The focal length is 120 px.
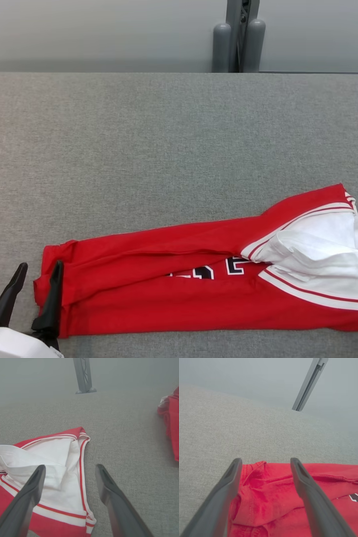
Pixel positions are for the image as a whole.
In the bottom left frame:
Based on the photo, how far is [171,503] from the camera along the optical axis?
0.520 ft

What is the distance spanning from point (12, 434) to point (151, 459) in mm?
310

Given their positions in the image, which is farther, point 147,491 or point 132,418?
point 132,418

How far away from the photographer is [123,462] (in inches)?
7.92

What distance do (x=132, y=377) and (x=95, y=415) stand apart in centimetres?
47.4

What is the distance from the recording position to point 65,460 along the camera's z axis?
6.88 inches

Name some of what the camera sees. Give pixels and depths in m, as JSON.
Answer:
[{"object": "white panel", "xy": [49, 462], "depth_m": 0.166}]

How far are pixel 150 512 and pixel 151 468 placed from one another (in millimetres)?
62

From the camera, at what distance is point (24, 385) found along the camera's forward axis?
0.693 metres

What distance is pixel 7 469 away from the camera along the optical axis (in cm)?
15.6

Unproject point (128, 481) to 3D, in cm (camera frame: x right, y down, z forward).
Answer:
(5.4, 4.9, 18.1)

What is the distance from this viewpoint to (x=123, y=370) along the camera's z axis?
0.629m

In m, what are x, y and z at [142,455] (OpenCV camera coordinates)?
(0.081, 0.014, 0.207)

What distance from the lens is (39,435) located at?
27.1cm

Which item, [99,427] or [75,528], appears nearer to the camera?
[75,528]

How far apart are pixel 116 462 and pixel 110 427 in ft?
0.277

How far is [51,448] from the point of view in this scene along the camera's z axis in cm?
19.2

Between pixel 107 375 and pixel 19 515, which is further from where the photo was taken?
pixel 107 375
